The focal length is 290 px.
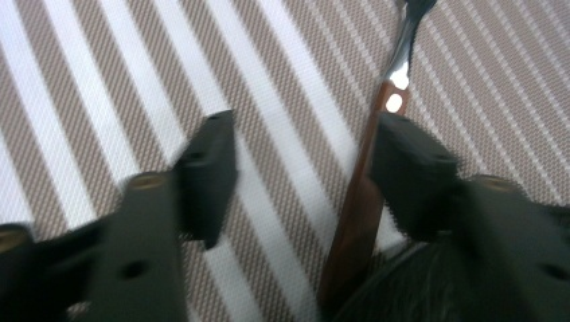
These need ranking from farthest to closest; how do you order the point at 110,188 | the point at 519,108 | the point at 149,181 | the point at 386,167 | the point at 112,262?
1. the point at 519,108
2. the point at 110,188
3. the point at 386,167
4. the point at 149,181
5. the point at 112,262

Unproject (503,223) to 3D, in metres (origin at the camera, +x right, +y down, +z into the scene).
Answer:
(0.047, 0.013, 0.063)

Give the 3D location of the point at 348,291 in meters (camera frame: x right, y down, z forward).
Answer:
(0.024, 0.050, 0.111)

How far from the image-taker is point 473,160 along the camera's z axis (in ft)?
0.436

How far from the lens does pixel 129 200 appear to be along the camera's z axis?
0.225 feet

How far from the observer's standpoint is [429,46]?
0.464ft

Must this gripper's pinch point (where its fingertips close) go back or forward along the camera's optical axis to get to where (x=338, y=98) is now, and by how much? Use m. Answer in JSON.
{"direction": "forward", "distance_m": 0.025}

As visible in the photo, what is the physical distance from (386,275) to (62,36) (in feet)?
0.536

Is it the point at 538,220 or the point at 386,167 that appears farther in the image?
the point at 386,167

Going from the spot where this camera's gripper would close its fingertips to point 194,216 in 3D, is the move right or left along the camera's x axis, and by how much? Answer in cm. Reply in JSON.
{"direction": "left", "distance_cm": 3.0}

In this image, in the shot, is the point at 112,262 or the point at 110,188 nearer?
the point at 112,262

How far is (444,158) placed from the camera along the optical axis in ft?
0.254

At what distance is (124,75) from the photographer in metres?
0.125

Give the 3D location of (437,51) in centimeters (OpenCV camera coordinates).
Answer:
(7.4, -5.4, 14.1)

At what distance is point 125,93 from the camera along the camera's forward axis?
12.4 cm

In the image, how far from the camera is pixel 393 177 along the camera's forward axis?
0.303 ft

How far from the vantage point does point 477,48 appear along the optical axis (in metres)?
0.144

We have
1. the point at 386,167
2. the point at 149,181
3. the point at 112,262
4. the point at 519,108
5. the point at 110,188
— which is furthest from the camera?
the point at 519,108

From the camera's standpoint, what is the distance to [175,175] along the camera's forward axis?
0.078 m

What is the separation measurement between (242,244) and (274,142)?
0.044 metres

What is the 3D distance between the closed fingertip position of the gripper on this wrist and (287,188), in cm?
2.2

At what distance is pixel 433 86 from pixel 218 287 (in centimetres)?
13.1

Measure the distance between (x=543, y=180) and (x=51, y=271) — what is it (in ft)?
0.614

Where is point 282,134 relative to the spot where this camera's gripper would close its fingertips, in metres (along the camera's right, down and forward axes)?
(-0.006, -0.007, 0.019)

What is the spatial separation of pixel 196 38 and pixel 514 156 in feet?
0.513

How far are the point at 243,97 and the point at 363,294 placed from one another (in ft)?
0.298

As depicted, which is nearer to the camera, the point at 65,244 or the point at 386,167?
the point at 65,244
